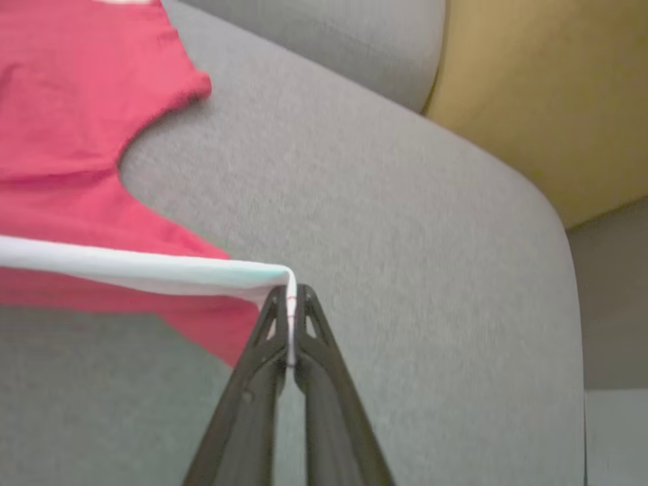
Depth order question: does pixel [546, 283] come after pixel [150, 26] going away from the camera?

Yes.

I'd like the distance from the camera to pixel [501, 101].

Roughly 0.433 metres.

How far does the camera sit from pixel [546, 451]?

Roughly 0.264 metres.

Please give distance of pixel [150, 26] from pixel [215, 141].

Roughly 0.116 metres.

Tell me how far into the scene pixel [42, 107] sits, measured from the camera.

Roughly 0.198 metres.

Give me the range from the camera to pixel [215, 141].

Roughly 0.247 metres.

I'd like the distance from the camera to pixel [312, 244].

Roughly 0.243 metres.

